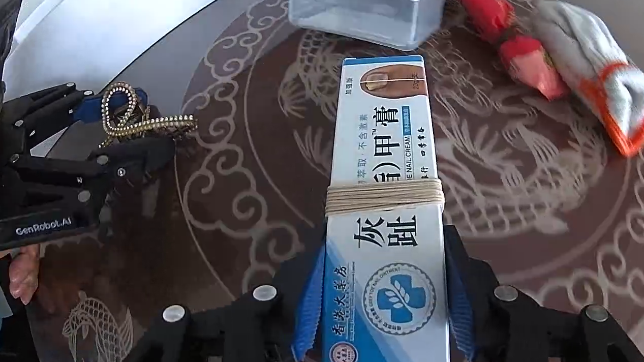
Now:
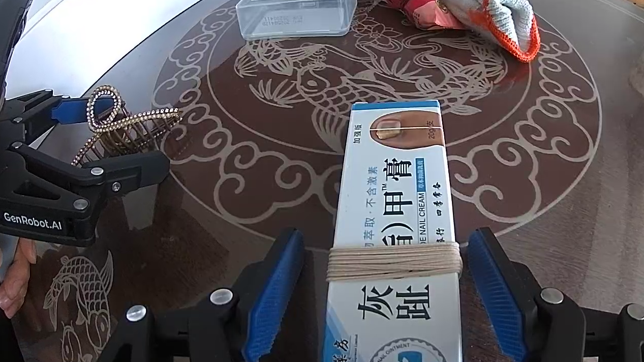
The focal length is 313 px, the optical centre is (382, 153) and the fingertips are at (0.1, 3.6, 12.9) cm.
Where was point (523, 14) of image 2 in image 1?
[641, 100]
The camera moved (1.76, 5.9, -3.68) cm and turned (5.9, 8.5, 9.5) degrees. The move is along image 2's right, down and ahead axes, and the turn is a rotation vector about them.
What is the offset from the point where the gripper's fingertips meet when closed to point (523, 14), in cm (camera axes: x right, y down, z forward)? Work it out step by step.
Match in image 1: (641, 100)
Lens distortion: large, but it mostly cancels out here
Corrected for the turn = (641, 100) rotated by (-5.9, -8.5, -9.5) degrees = (560, 103)
Disparity in y = 103 - 14 = 89 px
Pixels from centre = 103 - 153 = -50 px
Depth = (focal length * move down - pixels from centre * move ahead) / disparity = (313 * 5.9 - (-50) * (-3.68)) / 89 = (1846.7 - 184) / 89 = 1662.7 / 89 = 18.7 cm
Right of the camera: about 9.8 cm
Down from the camera: about -9.6 cm
Offset = (right, down, depth) - fingertips = (9.8, -9.6, 18.7) - (0.1, 3.6, 12.9) = (9.7, -13.2, 5.8) cm
Is that point where the fingertips would close? no
